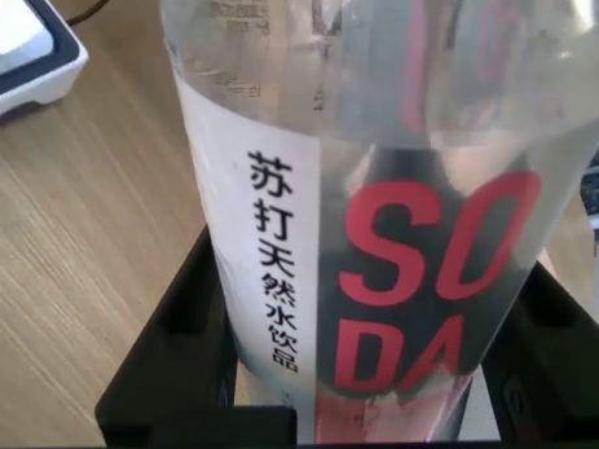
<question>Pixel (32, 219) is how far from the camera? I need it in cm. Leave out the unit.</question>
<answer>33.3</answer>
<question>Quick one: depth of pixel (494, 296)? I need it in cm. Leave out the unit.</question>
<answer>6.7</answer>
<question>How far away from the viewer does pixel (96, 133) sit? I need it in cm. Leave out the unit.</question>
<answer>38.4</answer>
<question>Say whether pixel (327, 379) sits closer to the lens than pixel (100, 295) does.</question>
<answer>yes</answer>
